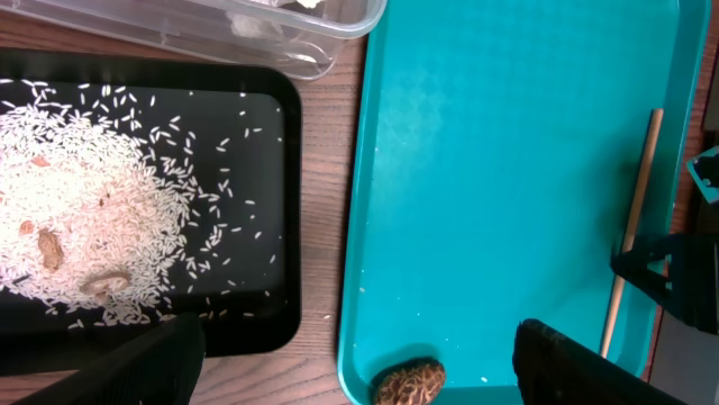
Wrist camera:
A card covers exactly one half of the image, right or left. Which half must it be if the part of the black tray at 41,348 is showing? Right.
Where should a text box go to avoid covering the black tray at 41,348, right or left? Right.
